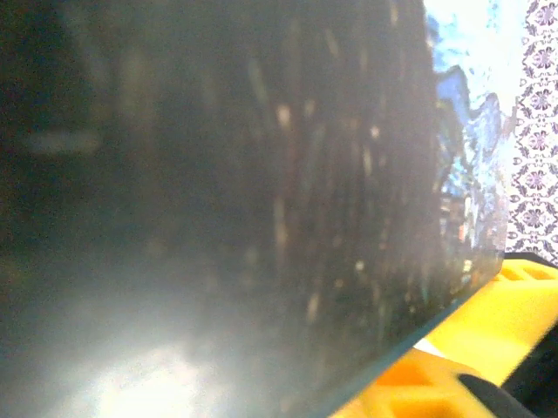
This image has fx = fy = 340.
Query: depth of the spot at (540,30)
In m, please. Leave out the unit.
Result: 0.498
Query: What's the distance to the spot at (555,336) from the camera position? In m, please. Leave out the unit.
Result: 0.127
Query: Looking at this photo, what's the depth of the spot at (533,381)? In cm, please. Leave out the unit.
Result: 13.9
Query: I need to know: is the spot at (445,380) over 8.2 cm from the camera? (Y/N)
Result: N
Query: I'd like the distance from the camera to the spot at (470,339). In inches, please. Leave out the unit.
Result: 4.8
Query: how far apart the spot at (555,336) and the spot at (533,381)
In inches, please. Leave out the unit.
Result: 1.0
